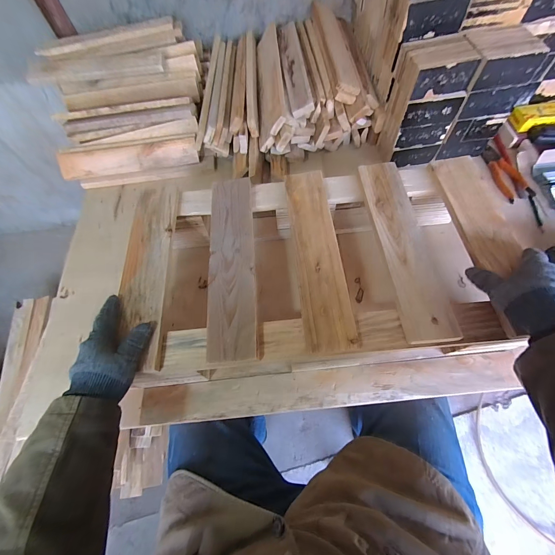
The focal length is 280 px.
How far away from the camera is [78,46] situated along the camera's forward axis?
0.759 m

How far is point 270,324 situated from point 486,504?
3.500 ft

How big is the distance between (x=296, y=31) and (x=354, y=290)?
71.1 cm

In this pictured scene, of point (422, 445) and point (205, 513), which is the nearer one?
point (205, 513)

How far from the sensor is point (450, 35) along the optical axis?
546mm

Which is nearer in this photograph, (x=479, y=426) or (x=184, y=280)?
(x=184, y=280)

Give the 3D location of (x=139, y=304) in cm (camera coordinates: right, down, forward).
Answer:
(-21.6, 4.2, 44.5)

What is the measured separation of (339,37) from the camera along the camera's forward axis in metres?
0.728

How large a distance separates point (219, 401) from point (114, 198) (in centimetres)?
59.3

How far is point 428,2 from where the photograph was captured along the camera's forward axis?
0.507m

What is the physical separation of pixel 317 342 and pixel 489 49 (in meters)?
0.614

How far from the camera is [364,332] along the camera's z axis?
16.82 inches

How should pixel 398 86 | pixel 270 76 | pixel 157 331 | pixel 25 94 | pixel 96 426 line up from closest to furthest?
1. pixel 96 426
2. pixel 157 331
3. pixel 398 86
4. pixel 270 76
5. pixel 25 94

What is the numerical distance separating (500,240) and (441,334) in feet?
0.668

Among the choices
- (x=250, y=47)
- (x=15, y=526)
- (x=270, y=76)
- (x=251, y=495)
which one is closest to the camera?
(x=15, y=526)

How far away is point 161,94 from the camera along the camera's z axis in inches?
29.98

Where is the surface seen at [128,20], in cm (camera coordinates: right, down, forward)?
(-42.0, -72.3, 80.0)

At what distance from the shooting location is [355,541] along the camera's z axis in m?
0.340

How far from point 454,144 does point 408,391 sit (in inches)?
23.07

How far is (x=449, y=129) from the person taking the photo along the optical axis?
0.640m

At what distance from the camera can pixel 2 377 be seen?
1.075 metres

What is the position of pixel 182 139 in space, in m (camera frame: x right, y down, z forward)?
(-0.250, -0.365, 0.751)

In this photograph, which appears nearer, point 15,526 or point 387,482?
point 15,526
